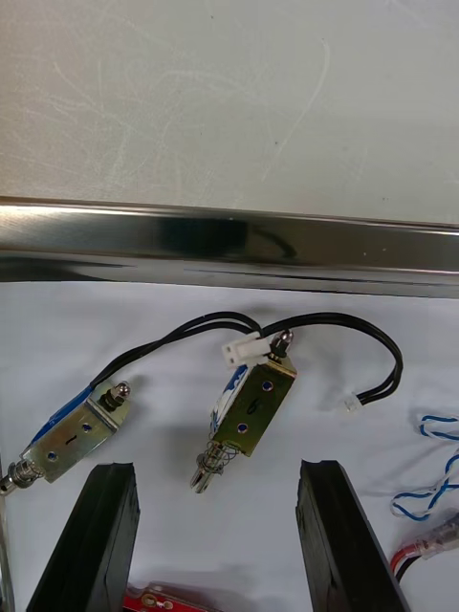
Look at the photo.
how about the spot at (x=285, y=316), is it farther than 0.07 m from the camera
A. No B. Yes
B

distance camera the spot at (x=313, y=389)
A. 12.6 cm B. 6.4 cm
A

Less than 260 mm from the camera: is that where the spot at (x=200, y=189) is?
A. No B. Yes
B

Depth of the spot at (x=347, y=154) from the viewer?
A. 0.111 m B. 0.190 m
A

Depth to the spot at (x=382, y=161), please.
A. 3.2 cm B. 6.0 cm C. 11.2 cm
C

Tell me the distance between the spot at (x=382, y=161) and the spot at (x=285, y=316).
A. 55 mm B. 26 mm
A

